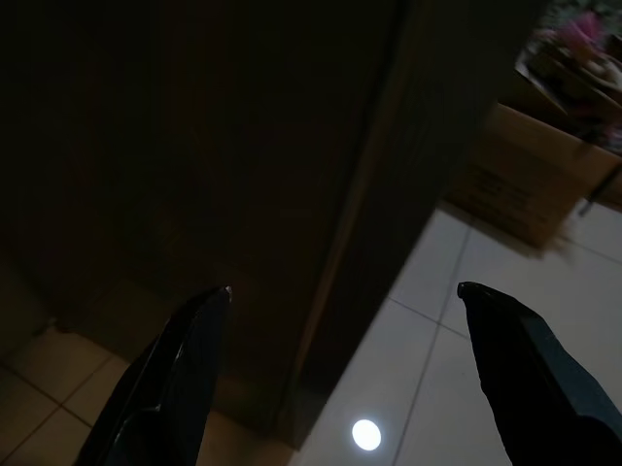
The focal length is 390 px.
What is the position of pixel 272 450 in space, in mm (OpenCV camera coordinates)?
(-75, 439, 771)

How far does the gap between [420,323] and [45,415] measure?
0.85 m

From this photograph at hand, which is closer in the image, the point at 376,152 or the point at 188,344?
the point at 188,344

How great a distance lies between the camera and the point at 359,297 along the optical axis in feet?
1.13

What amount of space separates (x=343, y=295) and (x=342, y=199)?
111 millimetres

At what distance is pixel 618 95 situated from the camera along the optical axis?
3.182 feet

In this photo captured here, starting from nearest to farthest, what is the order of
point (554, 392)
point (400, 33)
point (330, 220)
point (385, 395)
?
point (554, 392), point (400, 33), point (330, 220), point (385, 395)

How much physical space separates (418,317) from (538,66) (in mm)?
720

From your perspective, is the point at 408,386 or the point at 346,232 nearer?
the point at 346,232

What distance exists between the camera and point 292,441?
75.0 centimetres

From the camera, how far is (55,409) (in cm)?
79.2

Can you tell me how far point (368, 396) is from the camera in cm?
85.7

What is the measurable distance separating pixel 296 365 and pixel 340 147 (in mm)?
328

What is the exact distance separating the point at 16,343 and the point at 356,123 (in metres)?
0.97

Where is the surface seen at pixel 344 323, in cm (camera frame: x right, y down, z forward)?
(3.3, 9.3, 38.1)

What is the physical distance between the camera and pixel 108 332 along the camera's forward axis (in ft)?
2.60

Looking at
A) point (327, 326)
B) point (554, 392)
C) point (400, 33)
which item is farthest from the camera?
point (327, 326)

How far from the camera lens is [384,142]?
233 mm

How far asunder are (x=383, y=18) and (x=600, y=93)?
3.441ft

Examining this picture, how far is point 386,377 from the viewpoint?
0.89 m

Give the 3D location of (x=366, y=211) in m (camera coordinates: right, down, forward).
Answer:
(0.039, -0.012, 0.275)

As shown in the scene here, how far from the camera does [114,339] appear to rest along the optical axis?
0.81 metres

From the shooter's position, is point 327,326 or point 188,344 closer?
point 188,344
